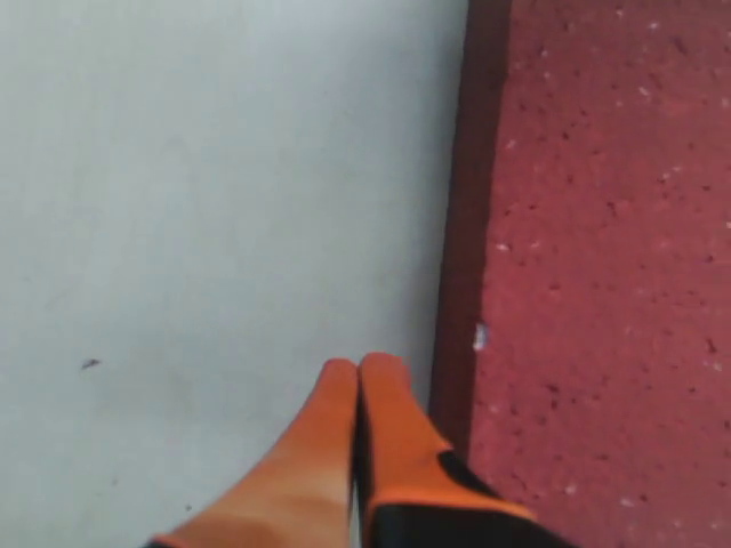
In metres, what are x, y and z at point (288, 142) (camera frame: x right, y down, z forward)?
(-0.022, -0.031, 0.165)

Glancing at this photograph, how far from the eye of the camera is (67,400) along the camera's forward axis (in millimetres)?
155

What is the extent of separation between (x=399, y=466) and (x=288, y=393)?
85 mm

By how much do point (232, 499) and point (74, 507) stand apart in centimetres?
11.2

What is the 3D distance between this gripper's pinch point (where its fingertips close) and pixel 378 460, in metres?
0.04

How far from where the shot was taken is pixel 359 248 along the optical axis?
163 mm

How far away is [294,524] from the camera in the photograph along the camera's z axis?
6.2 centimetres

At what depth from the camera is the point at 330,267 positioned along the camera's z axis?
162 millimetres

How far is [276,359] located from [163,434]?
0.04 metres

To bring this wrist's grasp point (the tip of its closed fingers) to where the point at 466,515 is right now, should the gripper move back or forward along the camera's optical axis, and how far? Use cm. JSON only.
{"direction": "back", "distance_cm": 5.4}

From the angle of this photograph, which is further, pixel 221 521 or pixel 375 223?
pixel 375 223

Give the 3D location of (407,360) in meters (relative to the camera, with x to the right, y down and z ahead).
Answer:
(0.012, 0.031, 0.160)

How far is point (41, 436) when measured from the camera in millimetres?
154

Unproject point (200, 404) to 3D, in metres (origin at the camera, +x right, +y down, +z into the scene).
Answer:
(-0.045, 0.043, 0.156)

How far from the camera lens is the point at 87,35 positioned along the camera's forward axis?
0.544 ft

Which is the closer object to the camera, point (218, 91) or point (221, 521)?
point (221, 521)

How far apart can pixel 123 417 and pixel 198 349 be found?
26 mm

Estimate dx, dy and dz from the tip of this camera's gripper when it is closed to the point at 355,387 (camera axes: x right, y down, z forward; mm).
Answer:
(-1, -7, -19)

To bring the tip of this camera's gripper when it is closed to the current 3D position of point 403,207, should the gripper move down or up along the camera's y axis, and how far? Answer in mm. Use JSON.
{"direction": "up", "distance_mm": 44}

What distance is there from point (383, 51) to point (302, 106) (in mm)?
29

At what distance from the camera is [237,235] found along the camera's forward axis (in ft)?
0.53

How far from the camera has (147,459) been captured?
0.506ft

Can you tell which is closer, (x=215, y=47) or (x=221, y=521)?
(x=221, y=521)

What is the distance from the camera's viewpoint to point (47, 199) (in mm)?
161

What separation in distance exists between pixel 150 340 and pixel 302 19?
0.10m
